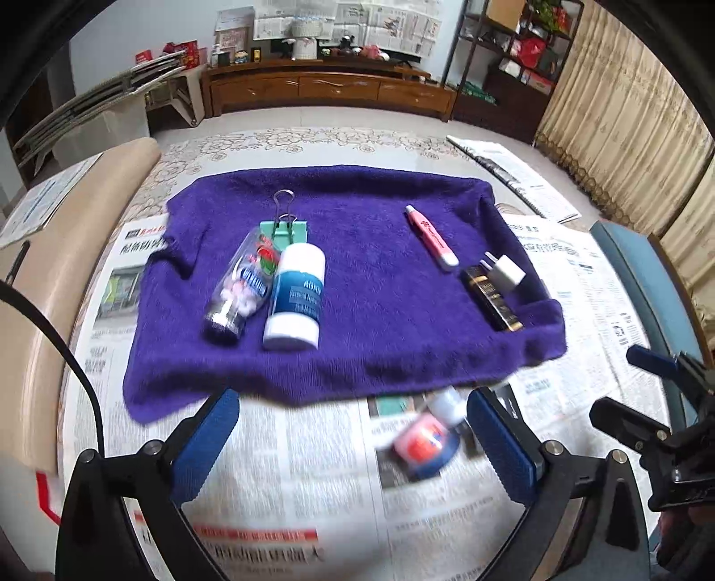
(1) Which sits closer to the camera, the green binder clip near 286,226 or the wooden cabinet near 331,90, in this frame? Reply in plain English.
Solution: It looks like the green binder clip is nearer.
(2) Distance of the white charger near 507,271 from the lens? Roughly is fine. Reply in plain English.
Solution: 22 cm or so.
(3) Farther one, the purple towel near 367,322 or the pink tube near 431,237? Reply in plain English.
Solution: The farther one is the pink tube.
